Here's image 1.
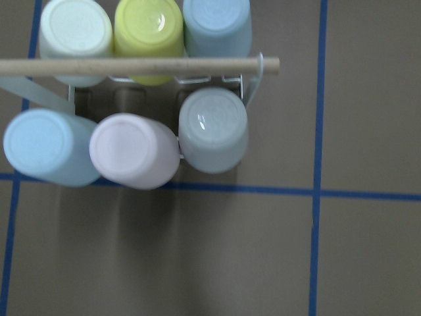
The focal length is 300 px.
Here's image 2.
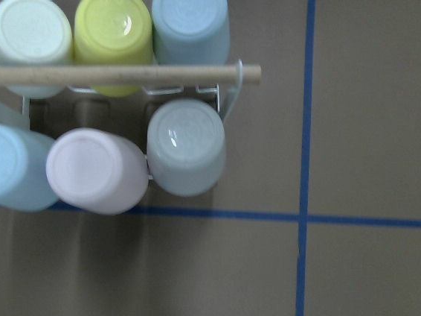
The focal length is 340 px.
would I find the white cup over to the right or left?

left

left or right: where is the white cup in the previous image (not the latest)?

left

